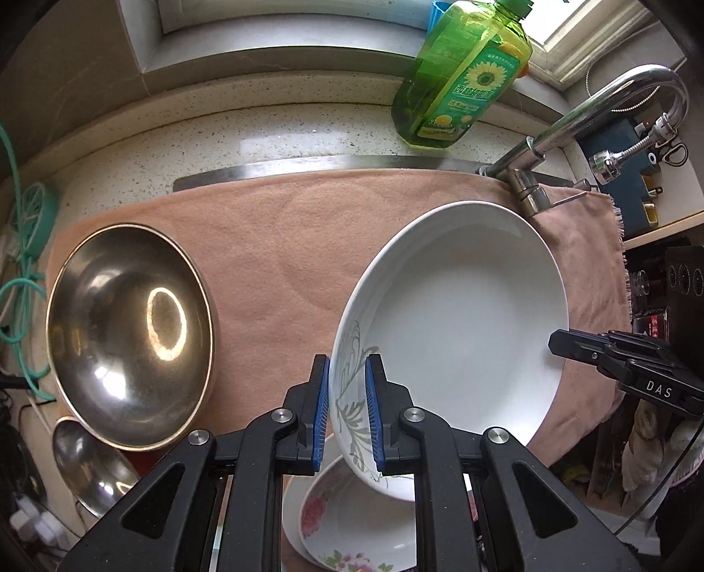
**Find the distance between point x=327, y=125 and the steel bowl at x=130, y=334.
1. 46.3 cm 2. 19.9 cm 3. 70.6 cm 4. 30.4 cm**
4.

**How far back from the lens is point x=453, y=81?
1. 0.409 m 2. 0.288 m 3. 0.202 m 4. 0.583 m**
3.

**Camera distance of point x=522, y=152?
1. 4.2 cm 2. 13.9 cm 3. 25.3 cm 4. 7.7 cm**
3.

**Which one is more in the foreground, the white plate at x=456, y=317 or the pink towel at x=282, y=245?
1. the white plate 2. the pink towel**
1.

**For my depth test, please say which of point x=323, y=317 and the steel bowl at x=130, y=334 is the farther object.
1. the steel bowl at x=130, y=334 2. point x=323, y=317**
2.

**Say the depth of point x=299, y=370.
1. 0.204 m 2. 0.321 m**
1.

